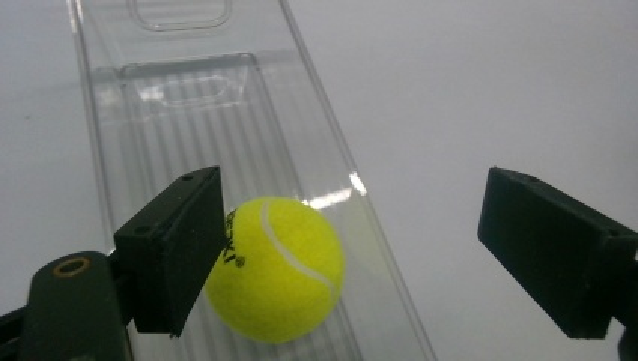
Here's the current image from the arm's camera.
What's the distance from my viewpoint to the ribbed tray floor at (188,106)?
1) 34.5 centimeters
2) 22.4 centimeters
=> 2) 22.4 centimeters
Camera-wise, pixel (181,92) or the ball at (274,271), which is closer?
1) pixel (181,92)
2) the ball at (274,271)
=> 2) the ball at (274,271)
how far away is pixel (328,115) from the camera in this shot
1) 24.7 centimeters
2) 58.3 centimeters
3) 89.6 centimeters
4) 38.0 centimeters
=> 1) 24.7 centimeters
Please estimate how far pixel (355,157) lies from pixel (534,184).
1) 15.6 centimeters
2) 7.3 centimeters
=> 1) 15.6 centimeters
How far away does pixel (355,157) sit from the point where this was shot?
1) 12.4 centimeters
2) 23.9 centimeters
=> 2) 23.9 centimeters
